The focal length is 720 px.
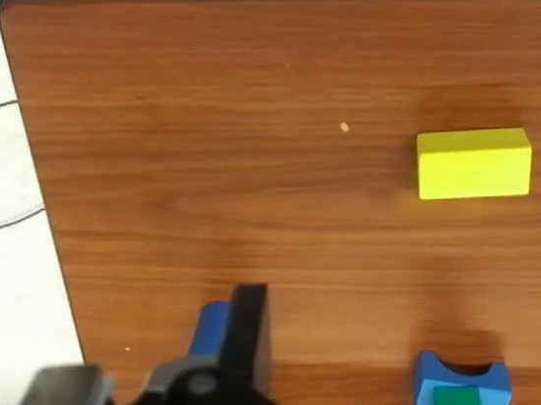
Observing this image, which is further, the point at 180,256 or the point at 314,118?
the point at 180,256

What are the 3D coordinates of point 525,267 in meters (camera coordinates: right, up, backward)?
(0.163, -0.042, -0.447)

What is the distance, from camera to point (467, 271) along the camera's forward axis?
1.493 ft

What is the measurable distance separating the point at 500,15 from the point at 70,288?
325mm

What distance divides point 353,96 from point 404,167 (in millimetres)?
53

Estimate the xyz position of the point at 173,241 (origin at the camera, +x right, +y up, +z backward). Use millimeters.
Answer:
(-61, -26, -473)

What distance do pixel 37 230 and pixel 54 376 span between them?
1394mm

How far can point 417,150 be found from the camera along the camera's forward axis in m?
0.401

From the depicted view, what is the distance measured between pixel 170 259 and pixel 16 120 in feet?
3.138

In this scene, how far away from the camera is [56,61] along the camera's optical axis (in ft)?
1.388

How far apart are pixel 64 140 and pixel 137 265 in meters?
0.094

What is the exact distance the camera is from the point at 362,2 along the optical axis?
383 millimetres

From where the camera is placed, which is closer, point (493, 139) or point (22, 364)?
point (493, 139)

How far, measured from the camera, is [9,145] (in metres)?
1.364

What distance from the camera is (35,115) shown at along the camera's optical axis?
17.39 inches

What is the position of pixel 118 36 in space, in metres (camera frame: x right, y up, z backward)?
(-0.082, 0.090, -0.411)

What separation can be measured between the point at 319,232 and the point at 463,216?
90 mm

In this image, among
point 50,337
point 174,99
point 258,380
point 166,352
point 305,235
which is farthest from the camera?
point 50,337

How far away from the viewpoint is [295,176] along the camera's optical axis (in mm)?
438

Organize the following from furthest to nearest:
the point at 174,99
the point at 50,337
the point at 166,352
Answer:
the point at 50,337 → the point at 166,352 → the point at 174,99

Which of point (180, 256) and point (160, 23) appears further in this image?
point (180, 256)

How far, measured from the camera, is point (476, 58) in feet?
1.270

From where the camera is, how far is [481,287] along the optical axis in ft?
1.507
